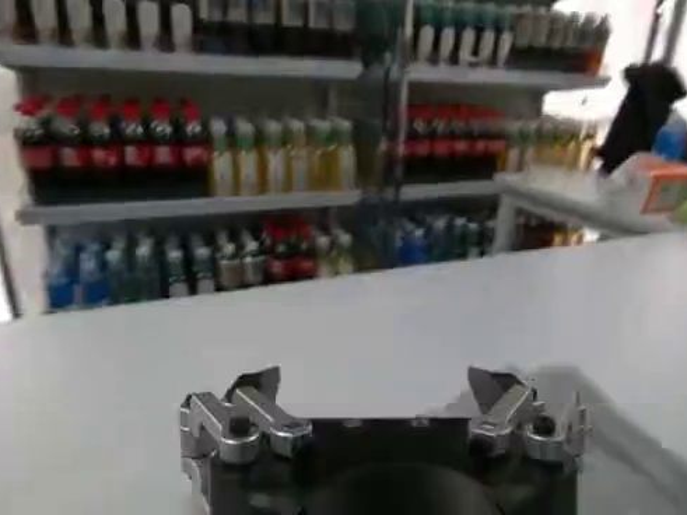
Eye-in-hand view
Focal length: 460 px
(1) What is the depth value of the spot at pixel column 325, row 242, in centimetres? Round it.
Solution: approximately 141 centimetres
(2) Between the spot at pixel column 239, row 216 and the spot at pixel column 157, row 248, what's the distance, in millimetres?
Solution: approximately 289 millimetres
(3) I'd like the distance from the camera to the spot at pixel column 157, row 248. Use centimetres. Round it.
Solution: approximately 131 centimetres
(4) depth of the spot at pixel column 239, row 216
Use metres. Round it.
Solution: approximately 1.50 metres
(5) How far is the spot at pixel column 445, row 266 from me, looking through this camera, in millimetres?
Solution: approximately 651 millimetres
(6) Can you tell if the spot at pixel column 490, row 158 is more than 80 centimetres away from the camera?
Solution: yes
